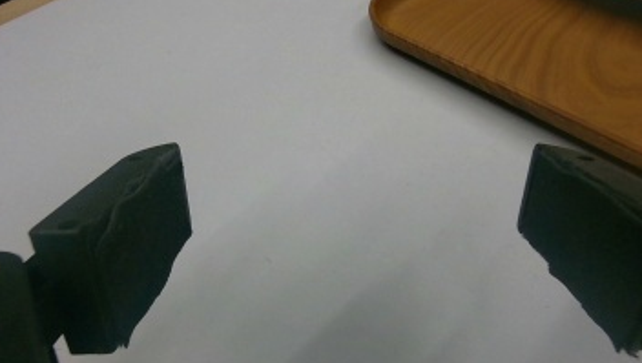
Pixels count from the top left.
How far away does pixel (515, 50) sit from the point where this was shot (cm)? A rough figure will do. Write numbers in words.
Nineteen centimetres.

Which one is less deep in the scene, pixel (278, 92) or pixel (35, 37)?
Pixel (278, 92).

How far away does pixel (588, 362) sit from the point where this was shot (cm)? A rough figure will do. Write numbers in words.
Eleven centimetres.

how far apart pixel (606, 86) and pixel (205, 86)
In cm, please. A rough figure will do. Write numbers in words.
Nineteen centimetres.

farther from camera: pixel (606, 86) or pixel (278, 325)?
Pixel (606, 86).

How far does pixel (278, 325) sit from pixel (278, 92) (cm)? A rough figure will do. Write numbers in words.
Twelve centimetres.

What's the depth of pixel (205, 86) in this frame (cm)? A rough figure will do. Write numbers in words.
Twenty-one centimetres.

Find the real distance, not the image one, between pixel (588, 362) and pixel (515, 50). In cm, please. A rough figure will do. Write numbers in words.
Fourteen centimetres.

